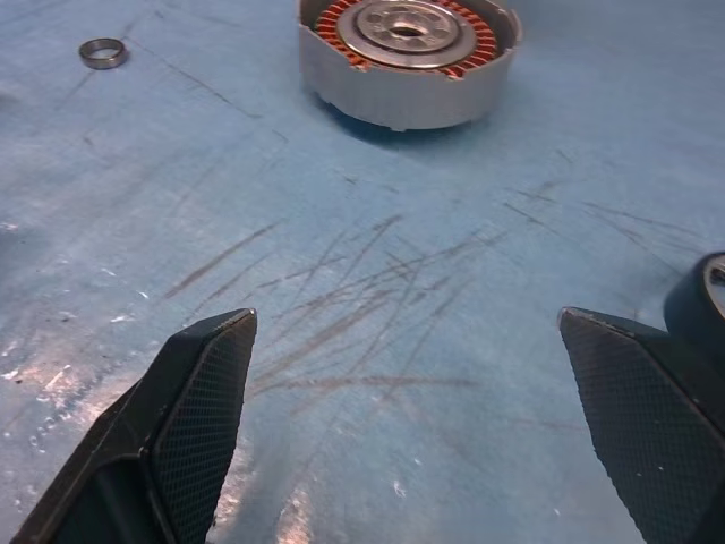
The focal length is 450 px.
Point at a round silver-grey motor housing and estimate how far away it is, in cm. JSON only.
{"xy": [383, 76], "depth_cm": 16.8}
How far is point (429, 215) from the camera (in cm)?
17.2
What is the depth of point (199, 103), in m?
0.201
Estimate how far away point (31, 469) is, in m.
0.113
